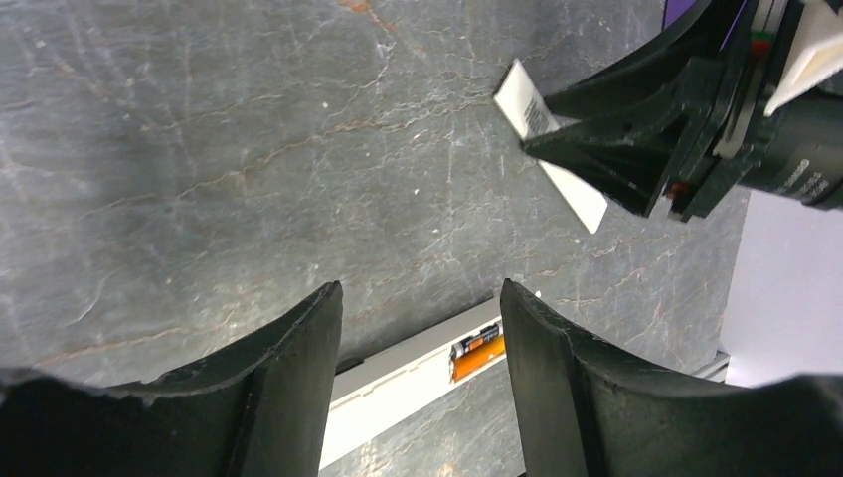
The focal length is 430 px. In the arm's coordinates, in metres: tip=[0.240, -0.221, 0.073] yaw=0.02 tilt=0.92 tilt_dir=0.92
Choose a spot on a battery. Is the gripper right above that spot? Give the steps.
Battery: pixel (478, 337)
Going straight down, the gripper lands at: (334, 260)
Offset right in the picture ~ 0.075 m
Offset up in the picture ~ -0.052 m
Picture right, in the arm's axes = (cos(yaw), sin(yaw)) = (cos(0.02), sin(0.02)) = (1.000, 0.020)
Picture up, in the arm's axes = (-sin(yaw), cos(yaw)) = (-0.020, 1.000)
Move = offset right * picture right + offset up * picture up = 0.075 * (1.000, 0.020) + (-0.052) * (-0.020, 1.000) = (0.076, -0.050) m
Goal = tip + move = (0.240, -0.221) + (0.076, -0.050) = (0.316, -0.271) m
Length of the move = sqrt(0.076**2 + (-0.050)**2) = 0.091 m
Lined up (within 0.02 m)? 0.091 >= 0.02, so no
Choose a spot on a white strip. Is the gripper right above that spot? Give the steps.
White strip: pixel (519, 99)
Going straight down, the gripper lands at: (334, 260)
Offset right in the picture ~ 0.122 m
Offset up in the picture ~ 0.081 m
Picture right, in the arm's axes = (cos(yaw), sin(yaw)) = (cos(0.02), sin(0.02)) = (1.000, 0.020)
Picture up, in the arm's axes = (-sin(yaw), cos(yaw)) = (-0.020, 1.000)
Move = offset right * picture right + offset up * picture up = 0.122 * (1.000, 0.020) + 0.081 * (-0.020, 1.000) = (0.120, 0.083) m
Goal = tip + move = (0.240, -0.221) + (0.120, 0.083) = (0.360, -0.138) m
Length of the move = sqrt(0.120**2 + 0.083**2) = 0.146 m
Lined up (within 0.02 m)? 0.146 >= 0.02, so no
